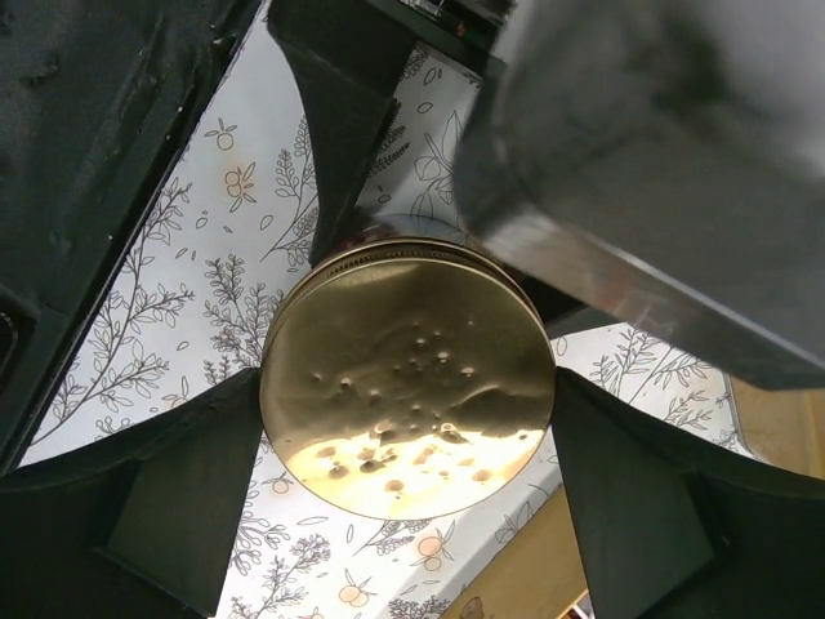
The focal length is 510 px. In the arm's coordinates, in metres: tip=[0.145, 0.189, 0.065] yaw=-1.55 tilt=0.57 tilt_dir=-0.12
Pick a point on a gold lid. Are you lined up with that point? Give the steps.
Gold lid: pixel (407, 373)
Spot straight below the gripper: (408, 380)
Offset right in the image ~ -0.001 m
Offset up in the image ~ 0.008 m
Image right, in the arm's axes = (cos(yaw), sin(yaw)) = (cos(-1.55), sin(-1.55)) = (0.021, -1.000)
Image up, in the arm's axes = (-sin(yaw), cos(yaw)) = (1.000, 0.021)
Move = offset right * image right + offset up * image up = -0.001 * (0.021, -1.000) + 0.008 * (1.000, 0.021) = (0.008, 0.001) m
Goal = tip + move = (0.145, 0.189) + (0.008, 0.001) = (0.153, 0.190) m
Distance to move = sqrt(0.008**2 + 0.001**2) = 0.008 m
Lined up (within 0.02 m)? 0.008 < 0.02, so yes
